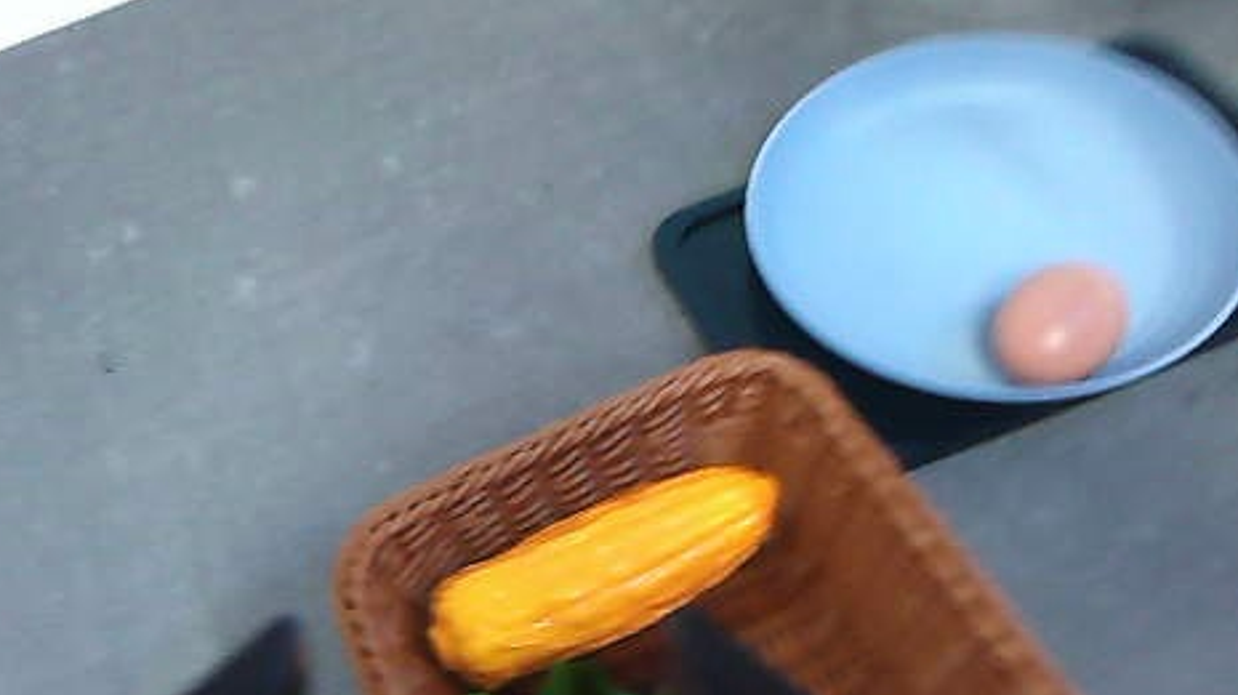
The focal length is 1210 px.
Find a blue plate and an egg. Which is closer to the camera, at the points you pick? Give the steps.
Blue plate: pixel (957, 166), depth ≈ 57.4 cm
Egg: pixel (1058, 328), depth ≈ 47.4 cm
Compare the depths: 47.4 < 57.4
Closer: egg
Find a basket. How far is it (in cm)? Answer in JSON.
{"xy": [861, 600], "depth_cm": 43.4}
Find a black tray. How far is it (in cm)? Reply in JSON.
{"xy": [709, 272], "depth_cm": 56.6}
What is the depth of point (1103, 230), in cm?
53.9
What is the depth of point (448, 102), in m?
0.678
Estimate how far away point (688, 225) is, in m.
0.582
